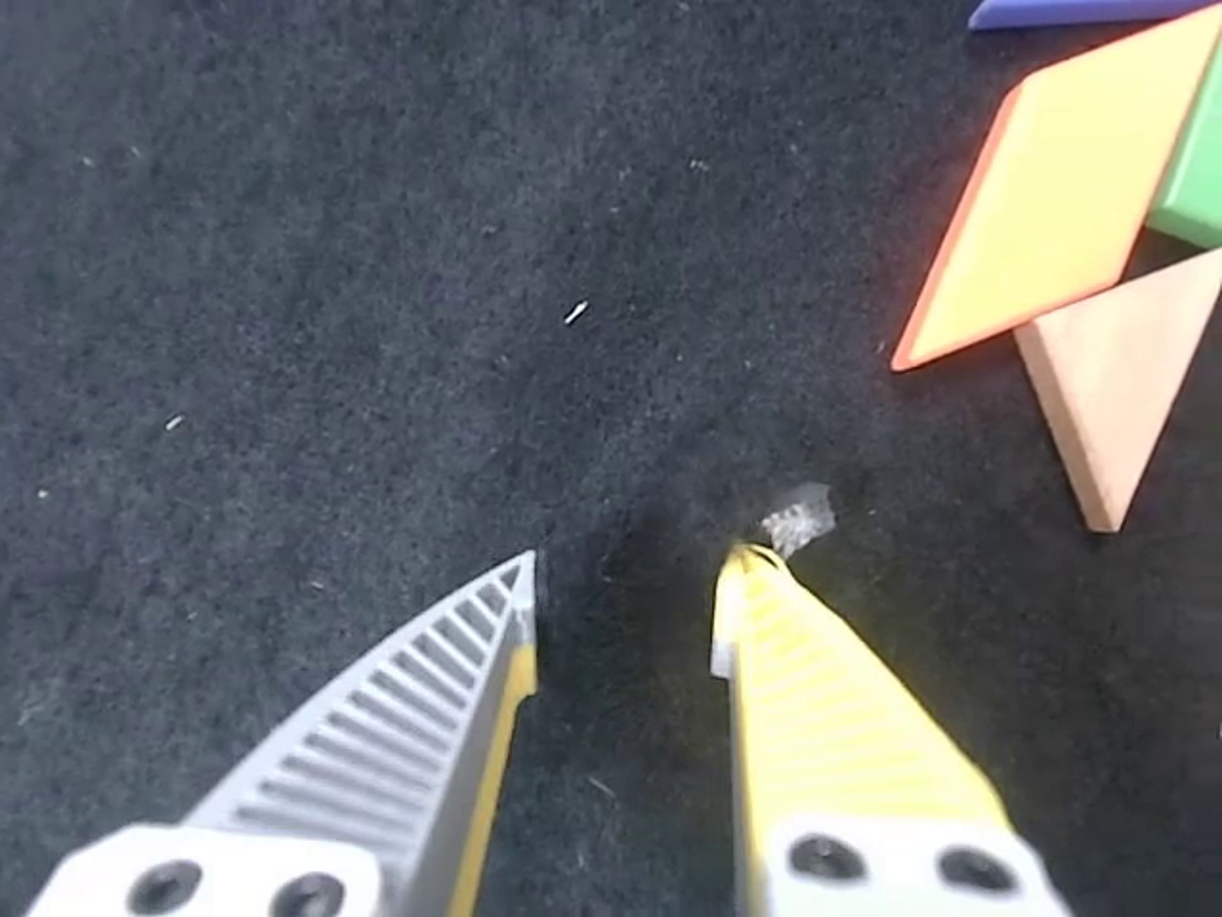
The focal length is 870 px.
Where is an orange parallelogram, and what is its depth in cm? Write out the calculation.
Location: (1079, 144)
Edges: (982, 154), (1140, 222)
Size in pixels = √((1140 − 982)² + (222 − 154)²) = 172 px
True size ≈ 2.6 cm
Depth = focal length × true size ÷ size in pixels = 870 × 2.6 ÷ 172 = 13.2 cm
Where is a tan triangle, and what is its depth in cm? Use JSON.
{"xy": [1104, 358], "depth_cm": 13.2}
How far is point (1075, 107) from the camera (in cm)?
13.2
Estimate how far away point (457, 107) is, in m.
0.146
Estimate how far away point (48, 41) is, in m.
0.149
